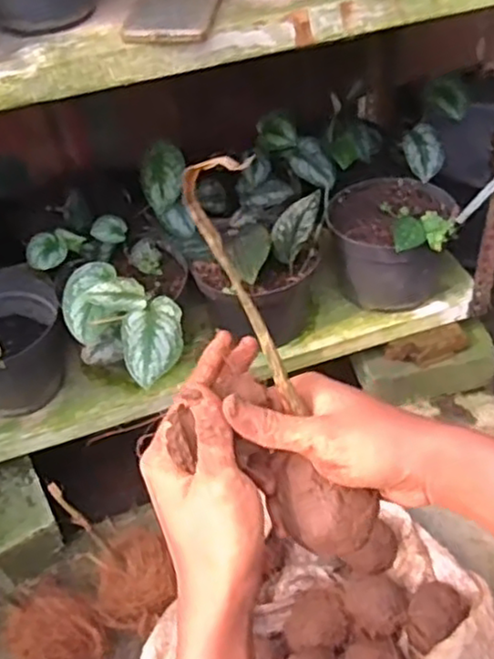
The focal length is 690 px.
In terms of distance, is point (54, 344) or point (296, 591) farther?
point (54, 344)

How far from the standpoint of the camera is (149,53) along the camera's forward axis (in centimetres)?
64.2

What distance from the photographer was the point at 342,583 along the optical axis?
0.84 meters

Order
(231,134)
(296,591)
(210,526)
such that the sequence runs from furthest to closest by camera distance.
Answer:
(231,134) > (296,591) > (210,526)

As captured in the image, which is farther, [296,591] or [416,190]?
[416,190]

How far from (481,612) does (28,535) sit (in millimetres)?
555

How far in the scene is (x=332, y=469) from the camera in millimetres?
391

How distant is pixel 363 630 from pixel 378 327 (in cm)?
41.0

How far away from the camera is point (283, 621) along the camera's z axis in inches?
32.24

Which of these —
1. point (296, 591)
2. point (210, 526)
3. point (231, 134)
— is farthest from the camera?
point (231, 134)

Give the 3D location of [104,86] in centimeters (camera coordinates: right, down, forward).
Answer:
(-12.9, -22.0, 65.0)

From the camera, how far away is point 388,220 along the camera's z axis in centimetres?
97.1

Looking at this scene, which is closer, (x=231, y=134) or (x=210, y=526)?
(x=210, y=526)

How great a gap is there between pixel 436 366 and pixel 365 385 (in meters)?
0.11

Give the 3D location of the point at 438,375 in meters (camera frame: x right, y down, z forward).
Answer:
(0.289, 0.071, 1.019)

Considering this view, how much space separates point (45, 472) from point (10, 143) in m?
0.55

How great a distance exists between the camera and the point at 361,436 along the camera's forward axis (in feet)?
1.27

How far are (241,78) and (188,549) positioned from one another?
0.92 m

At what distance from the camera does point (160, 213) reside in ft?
3.11

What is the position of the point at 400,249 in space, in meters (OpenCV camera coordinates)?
(0.190, -0.096, 0.847)

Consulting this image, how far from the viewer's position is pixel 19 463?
3.256ft

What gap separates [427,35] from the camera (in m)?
1.31

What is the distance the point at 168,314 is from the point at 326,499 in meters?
0.39
